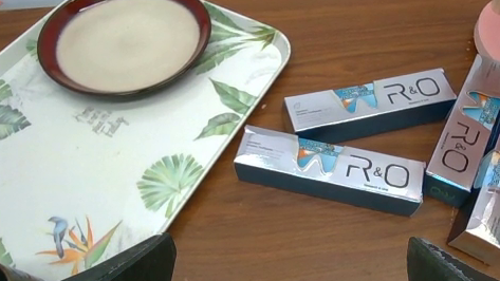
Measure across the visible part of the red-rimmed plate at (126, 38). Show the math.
Physical span ≈ 20.1 cm
Opposite edges: (38, 55), (209, 22)
Span in pixels = √((209 − 38)² + (55 − 22)²) = 174 px
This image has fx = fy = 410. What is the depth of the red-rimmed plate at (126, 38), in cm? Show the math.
Distance from the camera = focal length × physical span ÷ span in pixels = 410 × 20.1 ÷ 174 = 47.4 cm
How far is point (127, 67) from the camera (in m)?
0.486
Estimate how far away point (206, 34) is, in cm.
50.0
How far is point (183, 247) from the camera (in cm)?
40.0
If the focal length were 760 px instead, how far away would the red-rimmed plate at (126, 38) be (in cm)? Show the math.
Distance from the camera = focal length × physical span ÷ span in pixels = 760 × 20.1 ÷ 174 = 87.8 cm
